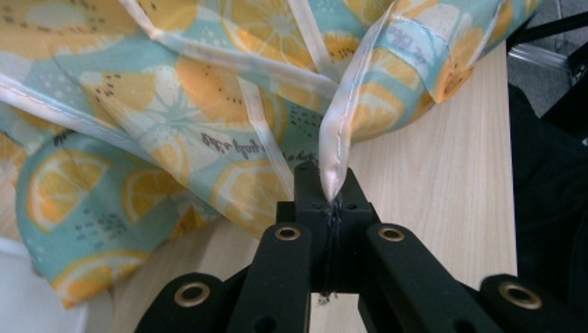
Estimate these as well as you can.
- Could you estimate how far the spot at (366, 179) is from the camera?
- 19 centimeters.
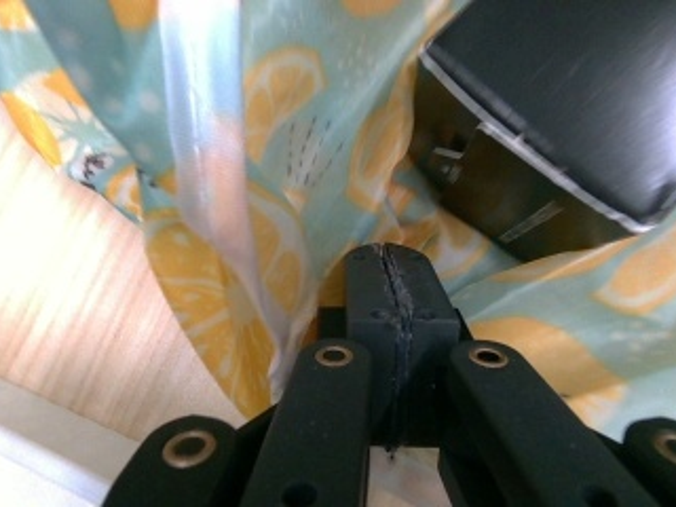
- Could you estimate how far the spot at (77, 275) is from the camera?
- 14 centimeters.
